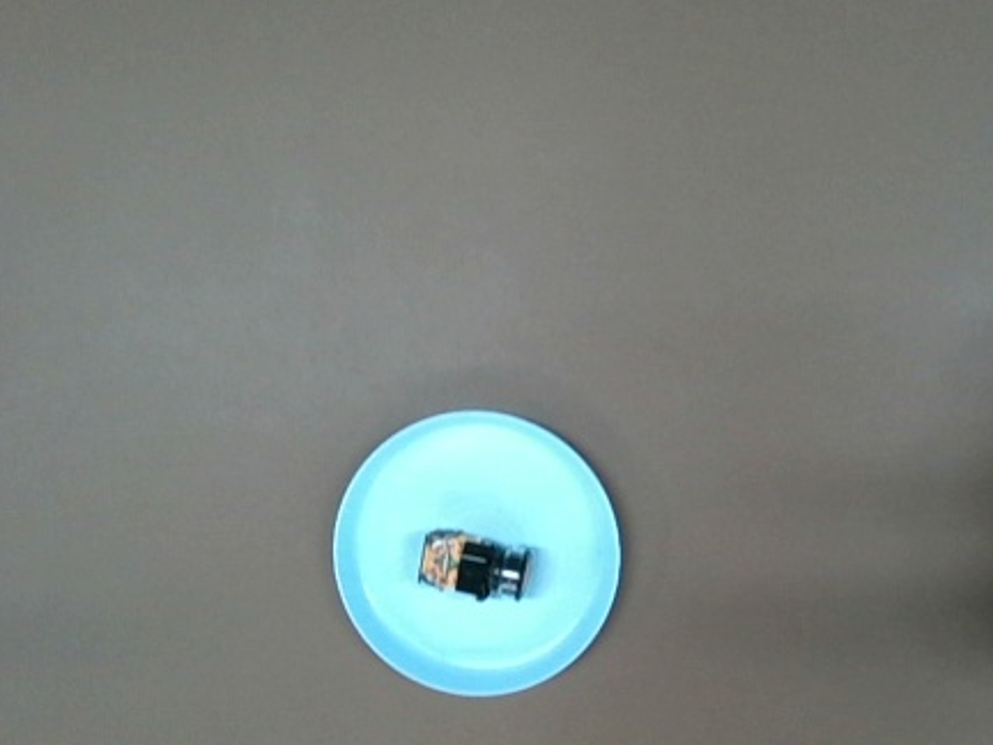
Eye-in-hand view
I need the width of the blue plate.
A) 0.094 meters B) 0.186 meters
B
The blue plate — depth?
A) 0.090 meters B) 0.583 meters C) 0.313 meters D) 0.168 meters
B
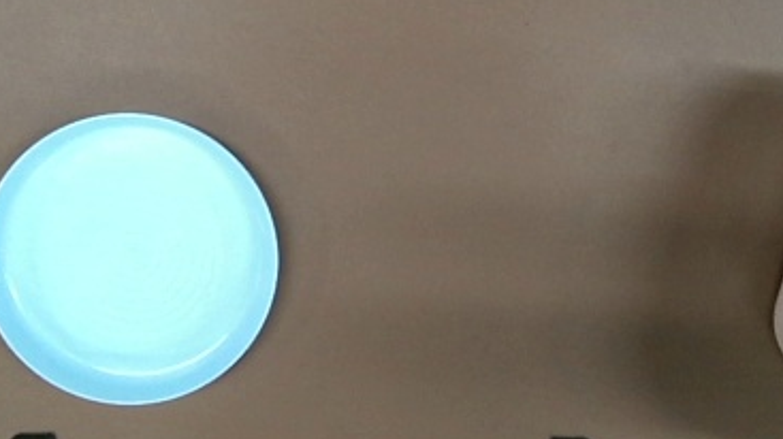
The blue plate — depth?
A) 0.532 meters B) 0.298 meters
A
